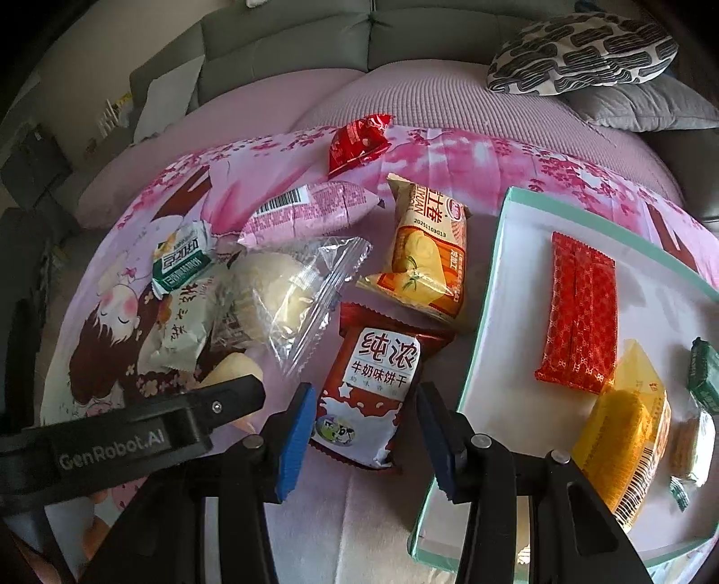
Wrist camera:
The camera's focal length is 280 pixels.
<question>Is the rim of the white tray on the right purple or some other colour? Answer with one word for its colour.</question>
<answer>Green</answer>
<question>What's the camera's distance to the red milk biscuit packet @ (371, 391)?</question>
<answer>122mm</answer>
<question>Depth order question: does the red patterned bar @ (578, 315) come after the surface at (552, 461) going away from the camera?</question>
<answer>Yes</answer>
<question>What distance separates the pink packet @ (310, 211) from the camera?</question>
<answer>171mm</answer>
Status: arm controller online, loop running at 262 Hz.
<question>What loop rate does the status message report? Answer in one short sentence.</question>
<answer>The loop is running at 262 Hz.</answer>
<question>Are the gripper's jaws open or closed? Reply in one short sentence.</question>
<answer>The gripper's jaws are open.</answer>
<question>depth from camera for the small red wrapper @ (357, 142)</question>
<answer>217mm</answer>
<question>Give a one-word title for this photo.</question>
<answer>Snacks</answer>
